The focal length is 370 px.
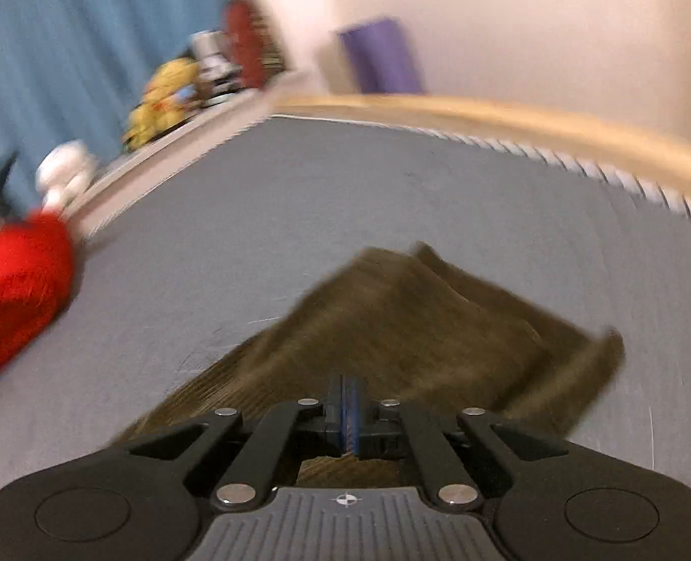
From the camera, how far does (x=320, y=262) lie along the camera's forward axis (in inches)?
18.59

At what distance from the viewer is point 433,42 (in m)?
0.896

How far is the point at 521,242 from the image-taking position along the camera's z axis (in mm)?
371

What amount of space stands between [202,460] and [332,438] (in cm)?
3.5

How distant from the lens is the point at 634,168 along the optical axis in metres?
0.365

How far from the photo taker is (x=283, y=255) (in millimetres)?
519

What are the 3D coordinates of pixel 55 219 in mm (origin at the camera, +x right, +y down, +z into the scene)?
(-990, -223, 997)

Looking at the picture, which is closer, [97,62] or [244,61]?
[244,61]

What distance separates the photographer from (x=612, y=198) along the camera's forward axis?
367 millimetres

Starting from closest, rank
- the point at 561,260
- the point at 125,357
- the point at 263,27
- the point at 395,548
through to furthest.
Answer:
the point at 395,548 < the point at 561,260 < the point at 125,357 < the point at 263,27

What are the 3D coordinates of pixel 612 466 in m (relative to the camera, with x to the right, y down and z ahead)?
(0.054, 0.037, 0.054)

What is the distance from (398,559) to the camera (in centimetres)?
4.1

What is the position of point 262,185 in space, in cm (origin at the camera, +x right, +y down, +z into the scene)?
(-17.4, -20.3, 76.9)

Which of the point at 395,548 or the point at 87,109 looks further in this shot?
the point at 87,109

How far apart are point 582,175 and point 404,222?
0.257 metres

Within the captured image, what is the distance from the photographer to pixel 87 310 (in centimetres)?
67.5

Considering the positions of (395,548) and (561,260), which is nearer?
(395,548)

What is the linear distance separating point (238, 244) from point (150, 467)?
0.564 metres

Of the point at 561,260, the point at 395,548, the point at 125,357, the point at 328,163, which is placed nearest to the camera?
the point at 395,548

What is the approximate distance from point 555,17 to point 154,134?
1.351 meters

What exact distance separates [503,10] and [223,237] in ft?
2.645

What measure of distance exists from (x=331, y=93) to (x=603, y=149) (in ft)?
3.640

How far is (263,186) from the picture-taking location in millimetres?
759
